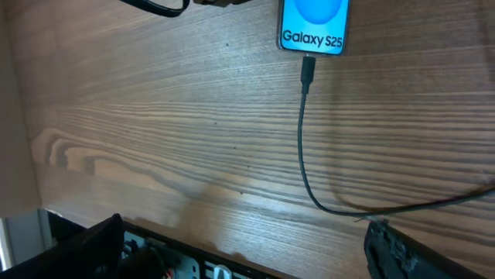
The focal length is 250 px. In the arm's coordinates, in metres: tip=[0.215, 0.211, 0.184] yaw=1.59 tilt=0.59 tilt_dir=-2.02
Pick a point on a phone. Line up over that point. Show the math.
Phone: pixel (312, 18)
Spot straight below the gripper: (341, 145)
Gap right in the picture ≈ -0.026 m
Gap up in the picture ≈ 0.117 m
Picture right, in the arm's axes = (cos(yaw), sin(yaw)) = (cos(1.59), sin(1.59)) = (-0.019, 1.000)
Picture up, in the arm's axes = (-sin(yaw), cos(yaw)) = (-1.000, -0.019)
Move = gap right · picture right + gap up · picture up = -0.026 · (-0.019, 1.000) + 0.117 · (-1.000, -0.019) = (-0.117, -0.028) m
Target = tip + move = (0.215, 0.211) + (-0.117, -0.028) = (0.098, 0.183) m
Length of the move = √((-0.117)² + (-0.028)²) = 0.120 m
Lined up already (within 0.02 m)? 0.120 ≥ 0.02, so no
